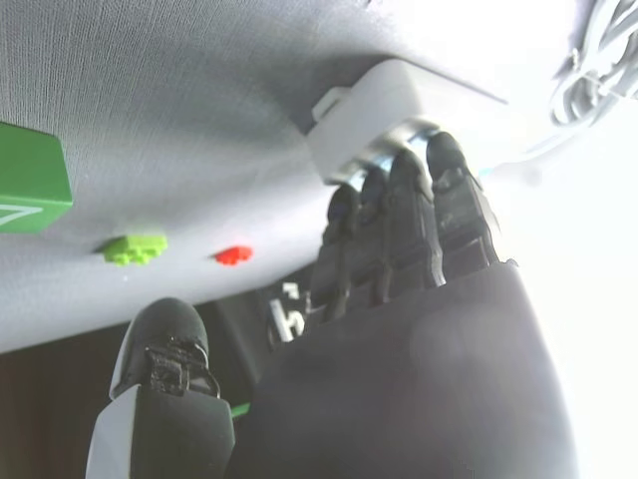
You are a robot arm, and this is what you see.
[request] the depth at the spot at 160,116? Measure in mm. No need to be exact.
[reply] about 132 millimetres
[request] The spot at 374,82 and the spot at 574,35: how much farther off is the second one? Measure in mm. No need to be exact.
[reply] about 32 millimetres
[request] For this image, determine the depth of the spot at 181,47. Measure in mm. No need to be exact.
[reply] about 106 millimetres
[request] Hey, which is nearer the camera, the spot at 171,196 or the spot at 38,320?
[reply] the spot at 171,196
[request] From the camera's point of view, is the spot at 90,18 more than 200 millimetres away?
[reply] no
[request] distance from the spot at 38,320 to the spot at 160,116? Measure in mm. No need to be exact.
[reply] about 394 millimetres
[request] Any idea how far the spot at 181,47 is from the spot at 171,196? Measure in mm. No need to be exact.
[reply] about 112 millimetres
